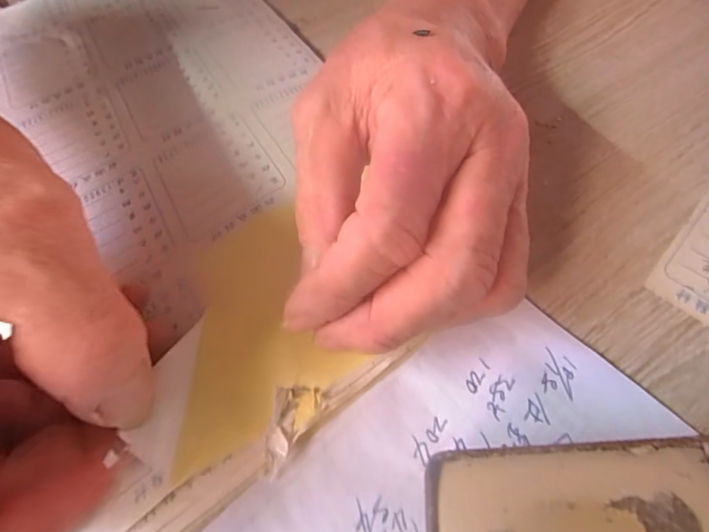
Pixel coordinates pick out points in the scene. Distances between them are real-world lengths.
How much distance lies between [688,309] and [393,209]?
113mm

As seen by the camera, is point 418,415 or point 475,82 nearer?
point 475,82

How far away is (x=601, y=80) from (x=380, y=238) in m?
0.17

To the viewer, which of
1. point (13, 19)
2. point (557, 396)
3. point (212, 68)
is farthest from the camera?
point (13, 19)

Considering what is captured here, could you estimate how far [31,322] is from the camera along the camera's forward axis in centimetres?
11.1

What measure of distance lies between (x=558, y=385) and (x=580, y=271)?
0.04 meters

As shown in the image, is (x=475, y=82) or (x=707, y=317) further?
(x=707, y=317)

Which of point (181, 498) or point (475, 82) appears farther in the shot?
point (181, 498)

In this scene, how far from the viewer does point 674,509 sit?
9.2cm

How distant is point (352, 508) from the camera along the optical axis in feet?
0.45

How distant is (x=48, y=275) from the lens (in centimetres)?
11.1

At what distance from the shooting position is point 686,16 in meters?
0.22

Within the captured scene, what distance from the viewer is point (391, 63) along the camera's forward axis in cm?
13.1

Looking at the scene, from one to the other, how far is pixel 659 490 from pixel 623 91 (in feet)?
0.60

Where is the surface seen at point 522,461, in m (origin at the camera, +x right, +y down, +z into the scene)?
(0.039, 0.044, 0.104)

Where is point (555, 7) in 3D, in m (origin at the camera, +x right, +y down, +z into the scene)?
(0.117, -0.151, 0.239)

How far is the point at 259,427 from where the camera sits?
0.485 ft

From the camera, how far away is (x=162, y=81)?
0.25m

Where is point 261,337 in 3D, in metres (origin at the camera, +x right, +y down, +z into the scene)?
(-0.030, 0.023, 0.160)

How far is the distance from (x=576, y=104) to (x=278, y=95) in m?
0.15

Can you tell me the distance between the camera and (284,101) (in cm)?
21.9

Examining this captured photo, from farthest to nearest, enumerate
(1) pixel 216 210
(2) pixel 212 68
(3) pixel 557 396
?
(2) pixel 212 68
(1) pixel 216 210
(3) pixel 557 396

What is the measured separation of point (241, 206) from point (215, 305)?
45mm
